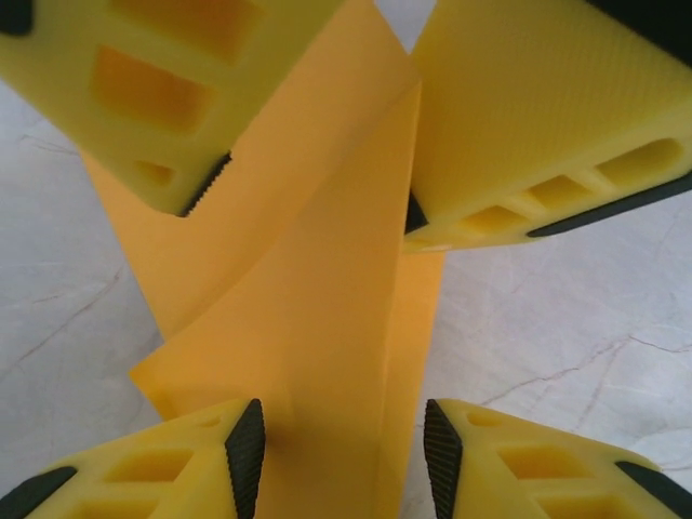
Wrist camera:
Seen from the camera, pixel 280,358 lies at a depth of 96 millimetres.
In this image, the depth of pixel 122,268 is roughly 121 millimetres.
Ranking pixel 535,26 and pixel 488,334 by depth, the farther comes out as pixel 488,334.
Pixel 585,321 has a depth from the camera of 132 millimetres.
The estimated depth of pixel 473,371 from the camera is 122 millimetres.
The z-distance from the camera to pixel 51,331 is 113 millimetres.
